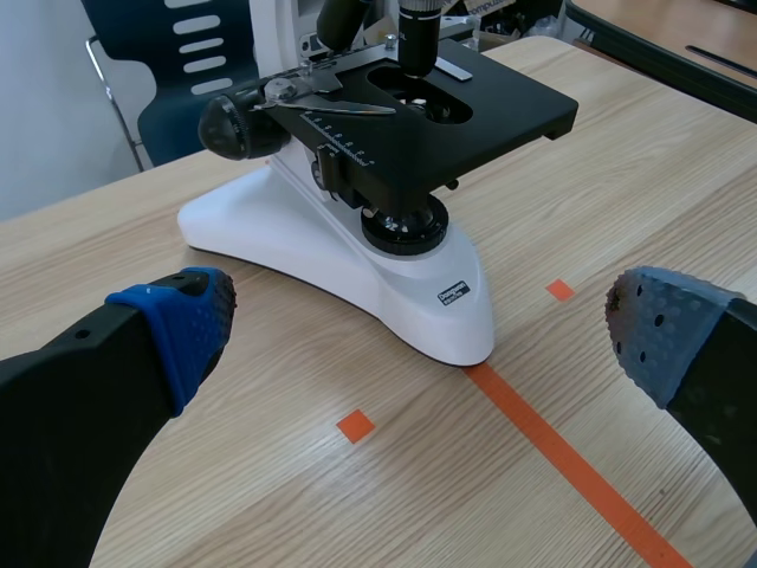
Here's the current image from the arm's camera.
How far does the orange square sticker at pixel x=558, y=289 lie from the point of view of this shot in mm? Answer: 407
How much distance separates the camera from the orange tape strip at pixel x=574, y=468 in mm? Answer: 307
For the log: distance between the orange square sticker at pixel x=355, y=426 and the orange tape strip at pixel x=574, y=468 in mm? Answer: 149
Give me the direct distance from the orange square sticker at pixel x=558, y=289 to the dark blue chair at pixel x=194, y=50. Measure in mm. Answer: 1155
